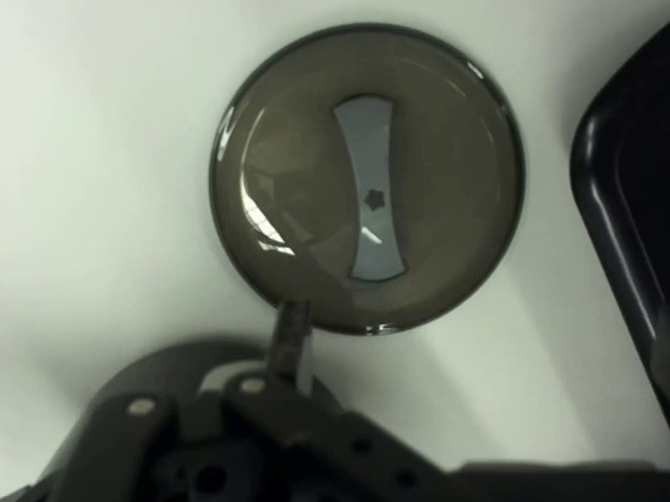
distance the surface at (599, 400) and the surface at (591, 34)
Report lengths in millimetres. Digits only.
143

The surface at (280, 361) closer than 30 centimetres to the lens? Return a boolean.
true

